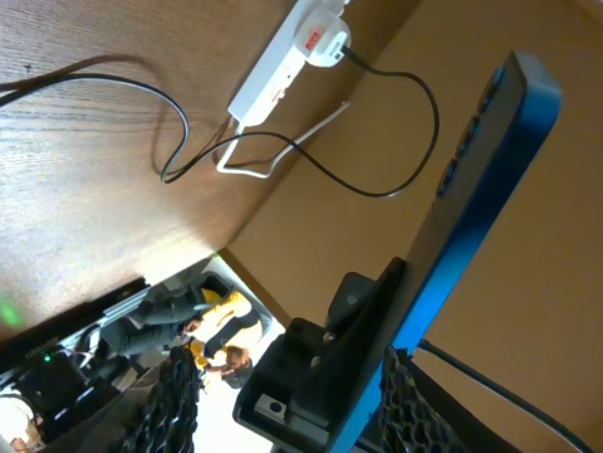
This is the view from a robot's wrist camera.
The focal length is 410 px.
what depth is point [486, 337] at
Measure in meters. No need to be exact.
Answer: Somewhere near 0.79m.
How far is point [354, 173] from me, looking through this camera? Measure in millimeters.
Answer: Roughly 838mm.
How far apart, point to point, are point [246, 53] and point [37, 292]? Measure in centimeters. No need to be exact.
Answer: It's about 33cm.
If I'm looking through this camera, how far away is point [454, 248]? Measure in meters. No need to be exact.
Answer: About 0.10m.
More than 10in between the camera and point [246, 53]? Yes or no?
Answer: yes
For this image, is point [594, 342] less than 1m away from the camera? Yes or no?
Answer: yes
